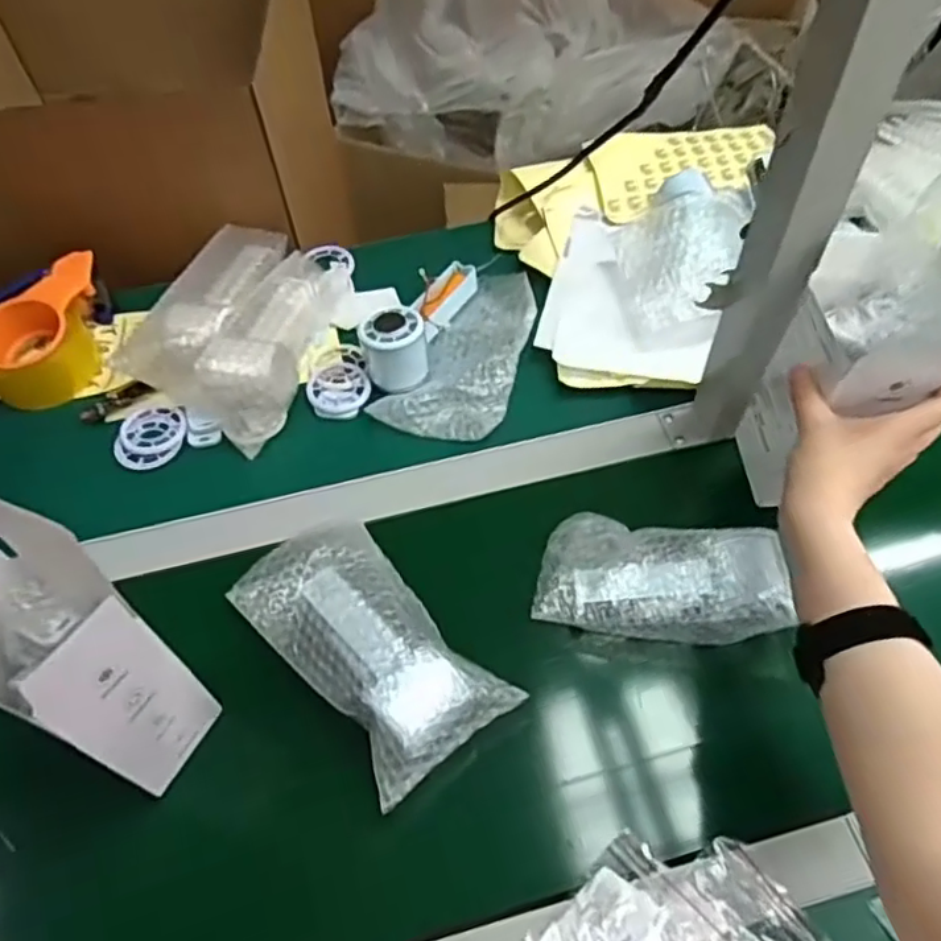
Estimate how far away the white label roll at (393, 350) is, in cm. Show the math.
Opposite edges: (393, 307), (393, 393)
Real size ≈ 7.8 cm
Apparent size = 393 - 307 = 86 px
Focal length ≈ 760 px
Distance = focal length × real size / apparent size = 760 × 7.8 / 86 = 68.9 cm
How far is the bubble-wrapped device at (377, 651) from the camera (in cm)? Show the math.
Opposite edges: (282, 543), (453, 752)
Real size ≈ 19.1 cm
Apparent size = √((453 - 282)² + (752 - 543)²) = 270 px
Distance = focal length × real size / apparent size = 760 × 19.1 / 270 = 53.8 cm
